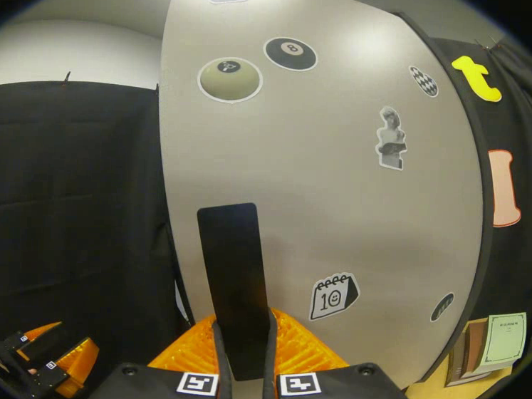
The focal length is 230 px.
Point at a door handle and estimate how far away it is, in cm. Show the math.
Pixel: (232, 278)
Edges: (211, 296), (265, 288)
Apparent size = √((265 − 211)² + (296 − 288)²) = 55 px
Real size ≈ 2.7 cm
Depth = focal length × real size / apparent size = 230 × 2.7 / 55 = 11.3 cm
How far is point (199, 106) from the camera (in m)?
0.136
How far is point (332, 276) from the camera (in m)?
0.147
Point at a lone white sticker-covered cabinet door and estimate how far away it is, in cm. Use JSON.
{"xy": [319, 189], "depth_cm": 14.3}
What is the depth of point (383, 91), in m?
0.144
